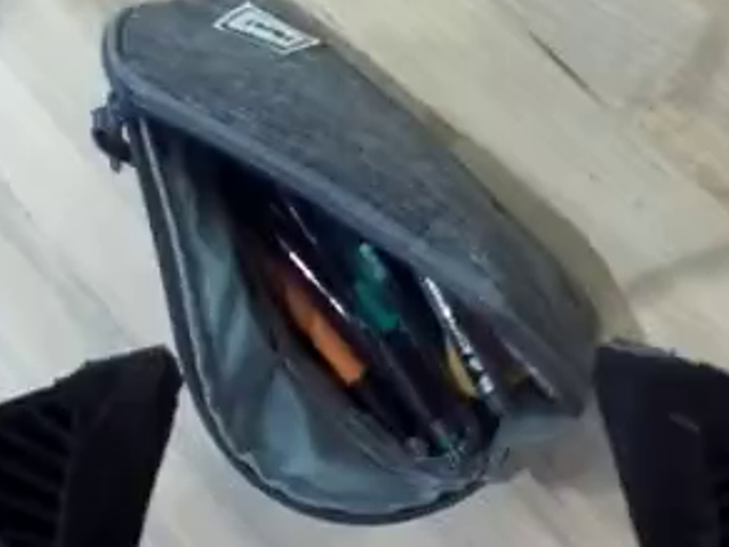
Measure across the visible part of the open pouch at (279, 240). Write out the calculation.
True span ≈ 20.6 cm
Endpoints: (100, 51), (497, 469)
Span in pixels = sqrt((497 - 100)^2 + (469 - 51)^2) = 576 px
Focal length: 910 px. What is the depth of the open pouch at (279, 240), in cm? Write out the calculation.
Distance from the camera = focal length * true span / span in pixels = 910 * 20.6 / 576 = 32.5 cm
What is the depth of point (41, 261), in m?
0.466
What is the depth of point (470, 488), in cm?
32.9
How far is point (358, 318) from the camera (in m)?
0.354
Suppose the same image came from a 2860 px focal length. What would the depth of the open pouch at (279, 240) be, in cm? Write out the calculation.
Distance from the camera = focal length * true span / span in pixels = 2860 * 20.6 / 576 = 102.3 cm
